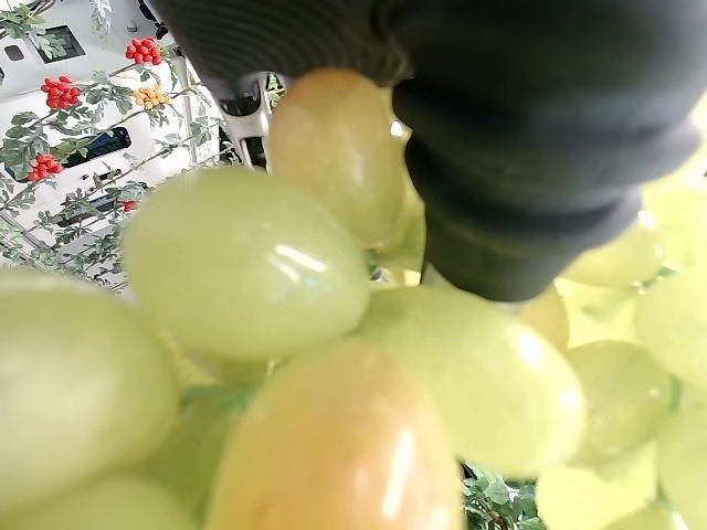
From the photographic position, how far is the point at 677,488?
0.08 metres

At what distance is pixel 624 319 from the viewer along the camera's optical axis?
89 mm

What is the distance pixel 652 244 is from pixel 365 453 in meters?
0.09

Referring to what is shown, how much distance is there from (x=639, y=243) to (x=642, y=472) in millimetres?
55

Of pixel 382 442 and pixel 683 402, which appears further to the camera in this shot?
pixel 683 402

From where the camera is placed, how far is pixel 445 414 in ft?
0.23

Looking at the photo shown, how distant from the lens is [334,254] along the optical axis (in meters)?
0.07

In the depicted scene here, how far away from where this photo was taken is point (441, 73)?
52mm

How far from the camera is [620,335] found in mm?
90

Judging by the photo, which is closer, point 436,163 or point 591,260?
point 436,163

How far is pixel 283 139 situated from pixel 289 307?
0.04 m

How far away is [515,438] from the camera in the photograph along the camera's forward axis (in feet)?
0.23

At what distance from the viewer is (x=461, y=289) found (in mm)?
71

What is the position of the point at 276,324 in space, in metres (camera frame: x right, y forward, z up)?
(-0.015, 0.060, -0.007)

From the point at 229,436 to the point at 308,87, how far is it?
0.241 feet

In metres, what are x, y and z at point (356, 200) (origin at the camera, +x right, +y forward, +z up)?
(-0.001, 0.079, 0.019)

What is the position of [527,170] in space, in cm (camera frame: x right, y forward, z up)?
(2.5, 5.2, 1.7)

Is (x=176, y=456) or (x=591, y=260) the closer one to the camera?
(x=176, y=456)

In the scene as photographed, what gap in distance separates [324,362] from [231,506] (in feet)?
0.09

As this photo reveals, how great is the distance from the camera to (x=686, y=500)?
0.247 ft

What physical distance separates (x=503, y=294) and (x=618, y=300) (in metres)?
0.04
